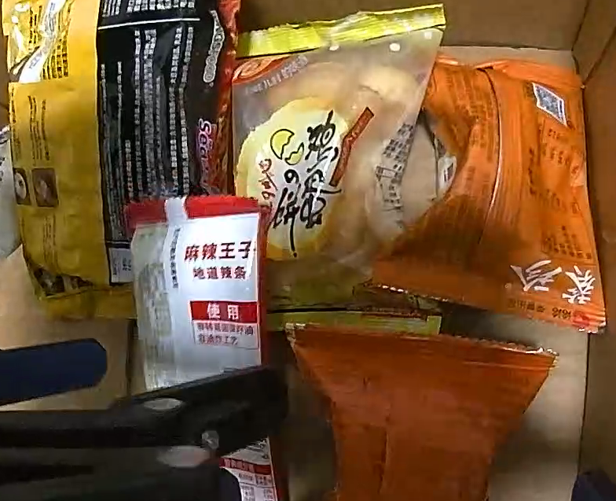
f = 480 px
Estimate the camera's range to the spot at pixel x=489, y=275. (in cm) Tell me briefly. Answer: About 14.8 cm from the camera.
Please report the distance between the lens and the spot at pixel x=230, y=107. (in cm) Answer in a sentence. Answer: It's 18.2 cm away.
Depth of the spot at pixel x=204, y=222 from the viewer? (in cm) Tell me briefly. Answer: 17.6 cm, roughly.
